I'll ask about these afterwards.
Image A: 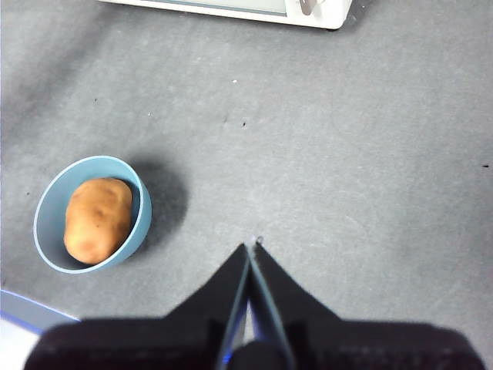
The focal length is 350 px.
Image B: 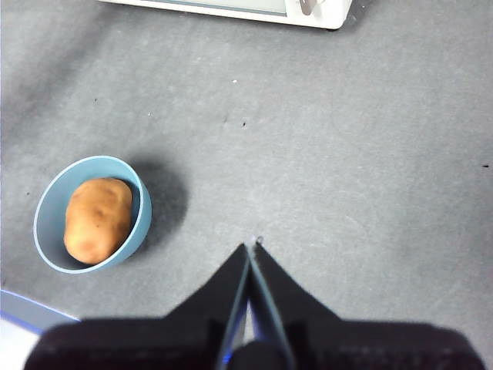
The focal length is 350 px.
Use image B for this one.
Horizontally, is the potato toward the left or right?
left
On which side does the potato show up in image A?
left
